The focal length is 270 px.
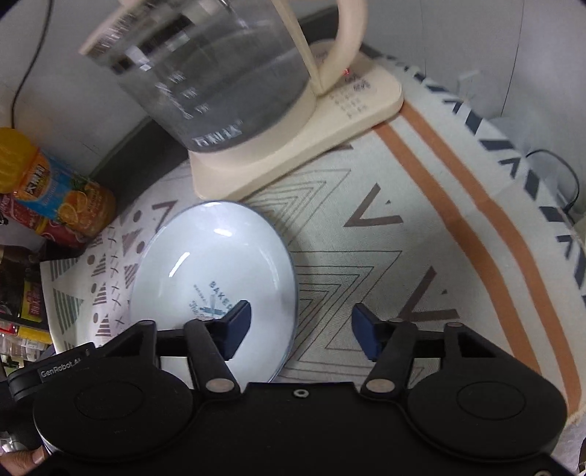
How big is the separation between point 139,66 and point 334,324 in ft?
0.720

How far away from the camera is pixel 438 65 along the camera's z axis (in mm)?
422

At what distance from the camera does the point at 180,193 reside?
0.278m

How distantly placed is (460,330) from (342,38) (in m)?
0.212

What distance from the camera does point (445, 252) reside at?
0.563 feet

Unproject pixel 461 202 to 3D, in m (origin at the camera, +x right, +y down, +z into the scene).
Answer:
(0.121, -0.030, 0.179)

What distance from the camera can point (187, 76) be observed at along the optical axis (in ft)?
0.448

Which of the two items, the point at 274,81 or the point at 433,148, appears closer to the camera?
the point at 274,81

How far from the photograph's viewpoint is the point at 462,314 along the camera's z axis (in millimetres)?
154

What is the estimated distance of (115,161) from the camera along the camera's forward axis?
12.54 inches

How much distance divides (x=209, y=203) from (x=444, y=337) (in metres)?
0.198

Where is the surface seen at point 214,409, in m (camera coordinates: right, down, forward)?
(-0.018, 0.036, 0.048)

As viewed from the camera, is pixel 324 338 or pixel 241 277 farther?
pixel 241 277

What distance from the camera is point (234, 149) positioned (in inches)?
8.12

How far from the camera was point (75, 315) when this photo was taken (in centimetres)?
29.6

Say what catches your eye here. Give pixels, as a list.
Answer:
- orange juice bottle (48, 182)

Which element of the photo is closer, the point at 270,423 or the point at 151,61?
the point at 270,423

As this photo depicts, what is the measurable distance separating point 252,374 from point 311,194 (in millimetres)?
151
